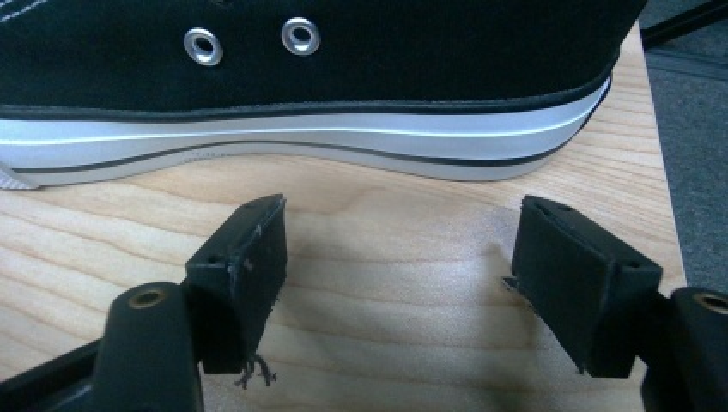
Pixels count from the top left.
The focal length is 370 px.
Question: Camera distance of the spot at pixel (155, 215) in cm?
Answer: 11.5

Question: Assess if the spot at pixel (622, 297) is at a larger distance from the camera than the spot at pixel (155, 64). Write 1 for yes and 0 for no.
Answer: 0

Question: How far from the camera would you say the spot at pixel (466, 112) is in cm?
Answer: 9.4

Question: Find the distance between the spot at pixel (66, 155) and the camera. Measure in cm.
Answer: 10.6

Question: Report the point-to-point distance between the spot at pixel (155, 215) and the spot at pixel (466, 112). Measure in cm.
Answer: 9.7

